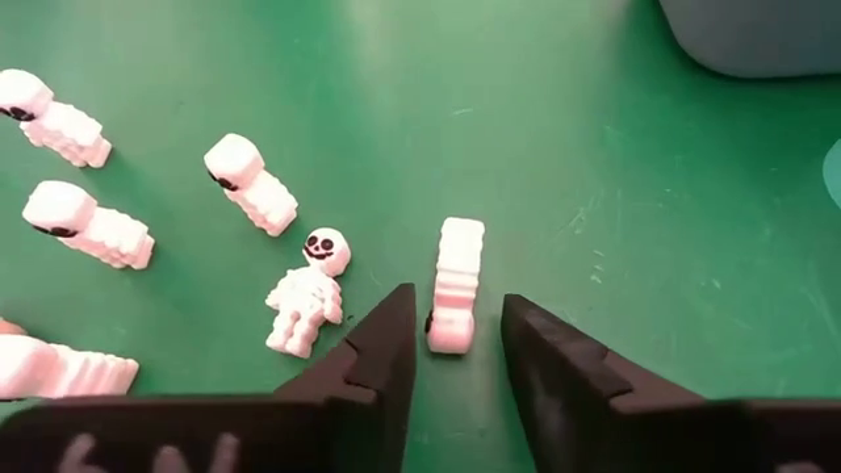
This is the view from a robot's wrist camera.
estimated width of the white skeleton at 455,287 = 1 centimetre
